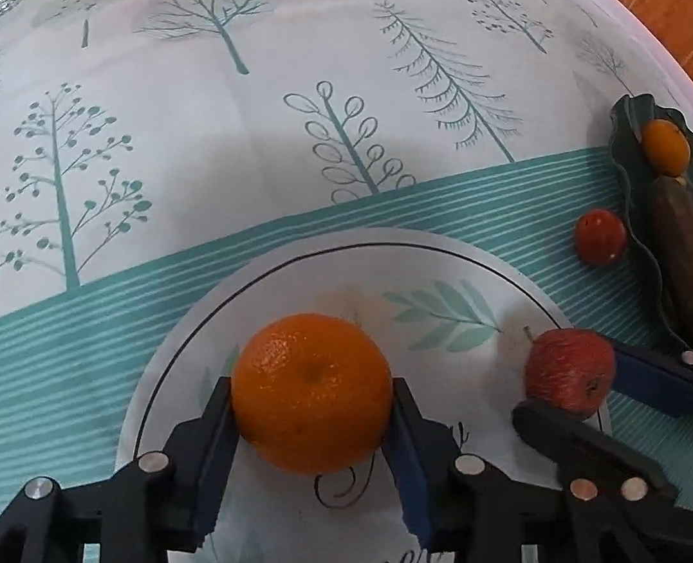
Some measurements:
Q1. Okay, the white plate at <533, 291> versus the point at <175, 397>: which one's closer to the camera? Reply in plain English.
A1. That's the point at <175, 397>.

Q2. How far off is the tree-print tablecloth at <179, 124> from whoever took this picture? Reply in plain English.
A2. 15.8 cm, roughly.

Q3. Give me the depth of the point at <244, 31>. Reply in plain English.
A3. The depth is 18.8 cm.

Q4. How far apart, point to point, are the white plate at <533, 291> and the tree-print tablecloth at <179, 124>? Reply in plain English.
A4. Looks like 17.4 cm.

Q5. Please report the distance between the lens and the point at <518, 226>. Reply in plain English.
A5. It's 17.0 cm away.

